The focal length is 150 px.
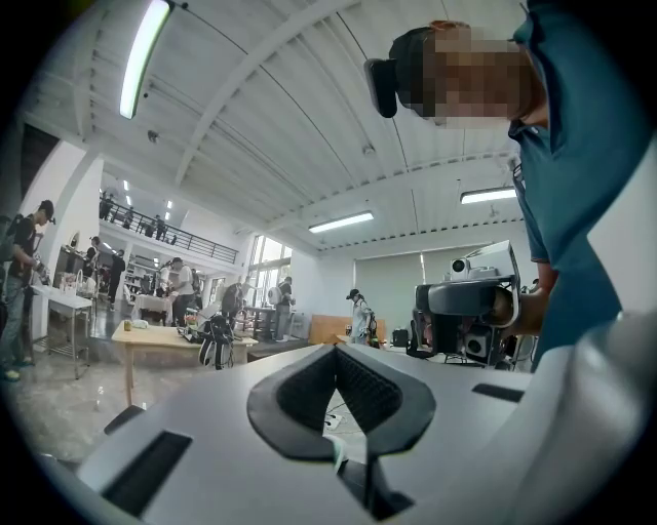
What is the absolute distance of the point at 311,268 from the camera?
468.4cm

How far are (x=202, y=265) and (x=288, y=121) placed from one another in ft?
21.594

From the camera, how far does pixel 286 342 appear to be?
343.2cm

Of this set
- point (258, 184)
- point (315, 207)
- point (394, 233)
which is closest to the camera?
point (258, 184)

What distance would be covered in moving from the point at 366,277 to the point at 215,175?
3726mm

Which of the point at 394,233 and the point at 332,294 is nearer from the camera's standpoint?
the point at 394,233

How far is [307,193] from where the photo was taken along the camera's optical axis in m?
2.241

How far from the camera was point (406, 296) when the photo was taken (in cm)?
327.1

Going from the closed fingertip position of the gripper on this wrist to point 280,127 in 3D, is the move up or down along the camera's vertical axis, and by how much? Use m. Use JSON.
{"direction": "up", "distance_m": 1.419}

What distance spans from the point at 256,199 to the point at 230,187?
0.464 metres

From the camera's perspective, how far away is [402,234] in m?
3.342

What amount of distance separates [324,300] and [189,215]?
6.194 meters

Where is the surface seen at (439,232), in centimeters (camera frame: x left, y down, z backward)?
(-244.7, -67.0, -302.4)

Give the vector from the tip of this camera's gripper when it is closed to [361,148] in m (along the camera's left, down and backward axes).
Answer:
(-0.335, -1.298, -1.342)

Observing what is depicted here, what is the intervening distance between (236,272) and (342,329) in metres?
4.935

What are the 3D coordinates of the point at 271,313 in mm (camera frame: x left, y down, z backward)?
(1453, 1269, -3598)

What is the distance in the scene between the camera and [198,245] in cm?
517.5

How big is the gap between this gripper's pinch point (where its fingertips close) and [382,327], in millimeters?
3474

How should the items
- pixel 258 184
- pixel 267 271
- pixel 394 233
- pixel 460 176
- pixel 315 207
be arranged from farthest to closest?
pixel 267 271 → pixel 394 233 → pixel 315 207 → pixel 258 184 → pixel 460 176

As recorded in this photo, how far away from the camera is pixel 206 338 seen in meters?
1.087

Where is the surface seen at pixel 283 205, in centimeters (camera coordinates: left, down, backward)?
(81.2, -98.9, -255.9)

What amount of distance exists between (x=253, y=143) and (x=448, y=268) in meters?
4.026

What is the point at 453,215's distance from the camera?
239.7 cm

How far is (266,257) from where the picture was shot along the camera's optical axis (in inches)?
217.89

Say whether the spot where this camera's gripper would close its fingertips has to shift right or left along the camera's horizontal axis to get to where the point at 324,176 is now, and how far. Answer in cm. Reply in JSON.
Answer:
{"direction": "left", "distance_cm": 8.1}

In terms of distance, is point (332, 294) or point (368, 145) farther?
point (332, 294)

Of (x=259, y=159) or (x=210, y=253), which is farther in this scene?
(x=210, y=253)
